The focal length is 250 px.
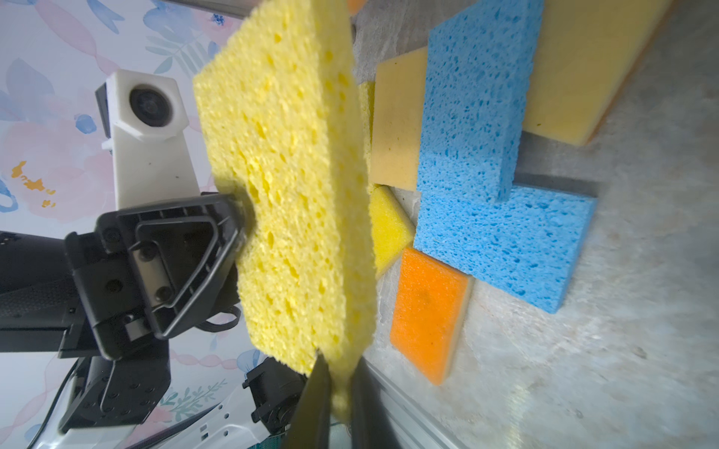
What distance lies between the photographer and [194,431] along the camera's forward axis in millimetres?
327

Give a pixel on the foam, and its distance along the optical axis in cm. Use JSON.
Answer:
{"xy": [287, 195], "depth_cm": 8.5}

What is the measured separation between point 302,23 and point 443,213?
7.78 inches

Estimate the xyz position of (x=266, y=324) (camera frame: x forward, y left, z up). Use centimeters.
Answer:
(11.9, 3.5, -4.4)

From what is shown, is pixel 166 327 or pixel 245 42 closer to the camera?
pixel 245 42

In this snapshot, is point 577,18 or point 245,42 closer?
point 245,42

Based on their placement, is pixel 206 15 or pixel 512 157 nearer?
pixel 512 157

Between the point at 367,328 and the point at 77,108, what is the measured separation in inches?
24.95

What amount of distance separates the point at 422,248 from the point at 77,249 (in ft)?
0.810

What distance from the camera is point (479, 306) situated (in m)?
0.224

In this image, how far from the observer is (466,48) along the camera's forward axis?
0.174m

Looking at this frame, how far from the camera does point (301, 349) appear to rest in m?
0.098

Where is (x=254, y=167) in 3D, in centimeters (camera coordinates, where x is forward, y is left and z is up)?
(9.6, 3.3, 2.1)

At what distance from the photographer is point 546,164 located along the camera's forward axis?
0.570 ft

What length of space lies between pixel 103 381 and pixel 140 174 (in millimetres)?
168

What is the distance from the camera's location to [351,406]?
0.250 feet

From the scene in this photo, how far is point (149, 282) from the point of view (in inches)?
4.80

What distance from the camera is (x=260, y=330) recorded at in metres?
0.123
